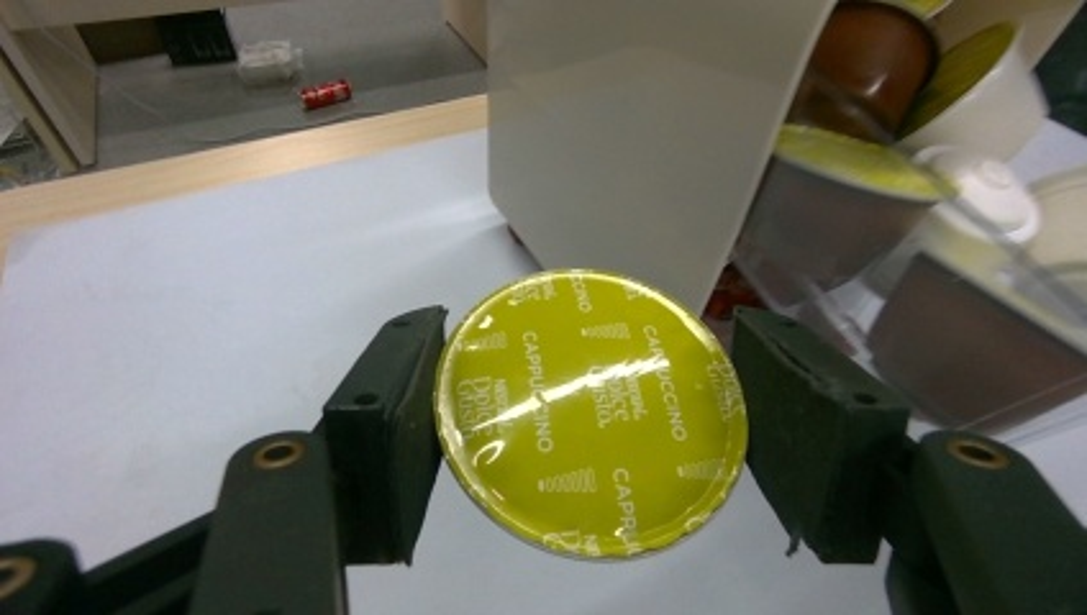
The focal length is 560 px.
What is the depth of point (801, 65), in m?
0.12
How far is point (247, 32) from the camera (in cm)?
185.4
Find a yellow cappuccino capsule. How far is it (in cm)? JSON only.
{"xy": [590, 401], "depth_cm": 9.0}
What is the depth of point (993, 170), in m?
0.16
